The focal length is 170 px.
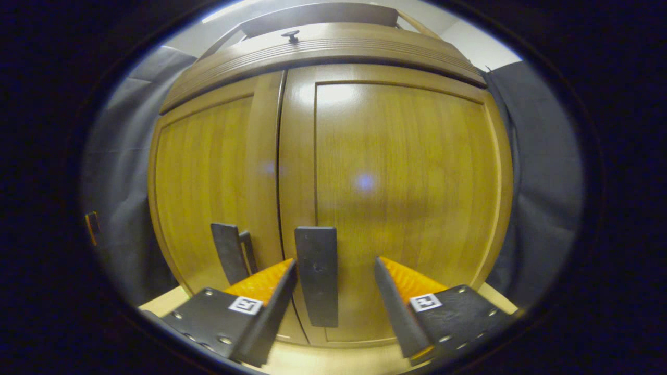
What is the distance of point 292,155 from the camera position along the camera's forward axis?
18.1 centimetres

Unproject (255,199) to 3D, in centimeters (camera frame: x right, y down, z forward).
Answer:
(-9.6, 1.1, 18.5)

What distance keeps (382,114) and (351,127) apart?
4.3 cm

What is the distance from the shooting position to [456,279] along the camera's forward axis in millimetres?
183

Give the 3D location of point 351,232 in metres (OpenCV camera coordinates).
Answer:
(0.020, 0.053, 0.186)

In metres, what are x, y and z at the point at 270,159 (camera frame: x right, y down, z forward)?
(-0.075, -0.042, 0.181)

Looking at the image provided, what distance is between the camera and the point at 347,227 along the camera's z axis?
0.611 feet

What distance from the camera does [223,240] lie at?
14.1 cm

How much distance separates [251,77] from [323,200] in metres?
0.23

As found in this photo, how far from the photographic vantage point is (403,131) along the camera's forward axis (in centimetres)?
17.5

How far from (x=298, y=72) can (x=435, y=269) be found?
14.54 inches

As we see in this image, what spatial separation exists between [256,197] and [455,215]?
257mm

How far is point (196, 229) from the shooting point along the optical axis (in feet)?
0.62

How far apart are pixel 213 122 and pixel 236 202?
0.14 meters

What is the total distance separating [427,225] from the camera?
181 millimetres

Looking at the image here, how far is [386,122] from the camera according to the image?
0.576 ft

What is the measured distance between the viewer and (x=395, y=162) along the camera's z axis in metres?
0.18

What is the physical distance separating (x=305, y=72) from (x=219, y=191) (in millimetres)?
219
